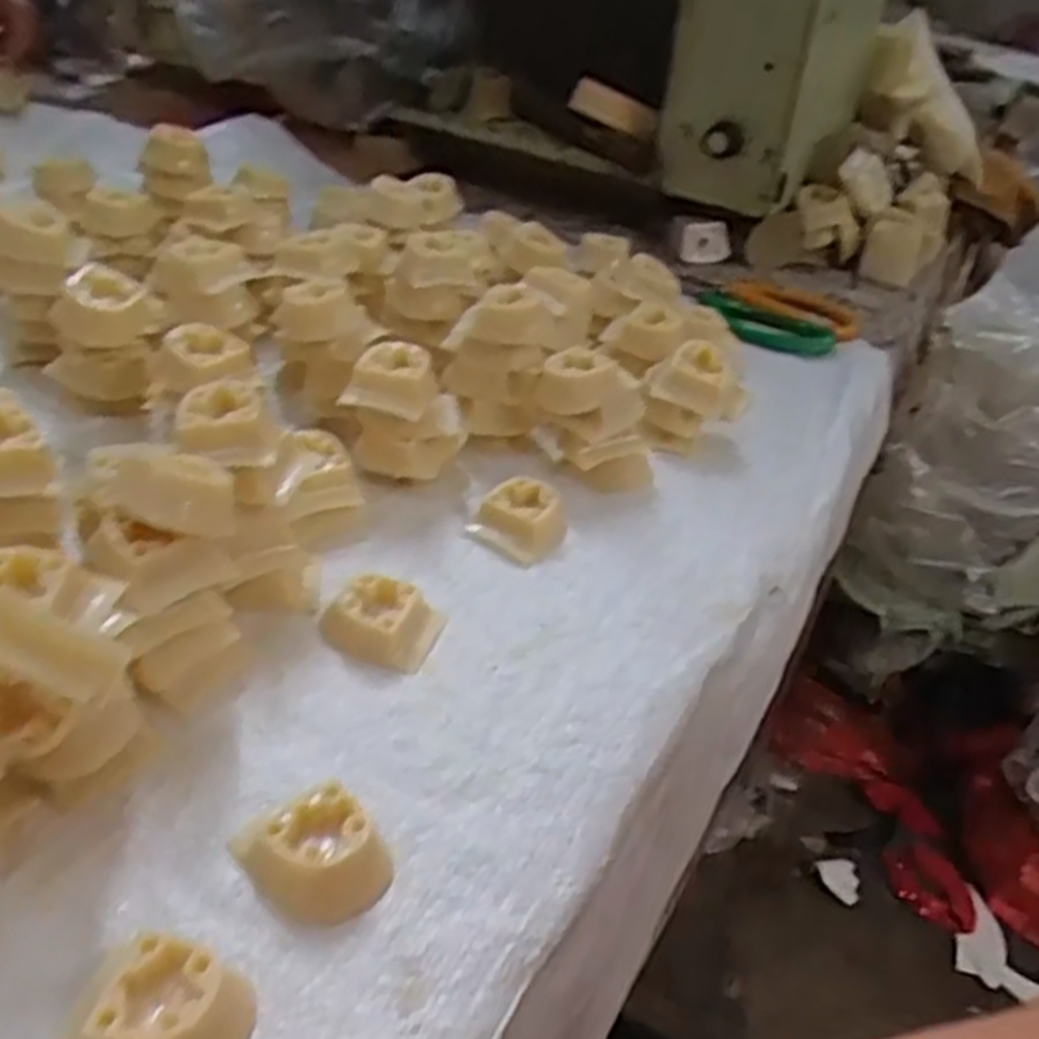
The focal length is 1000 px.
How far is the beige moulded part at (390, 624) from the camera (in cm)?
39.5
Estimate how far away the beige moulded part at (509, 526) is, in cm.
45.8
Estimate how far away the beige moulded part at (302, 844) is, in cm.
30.5
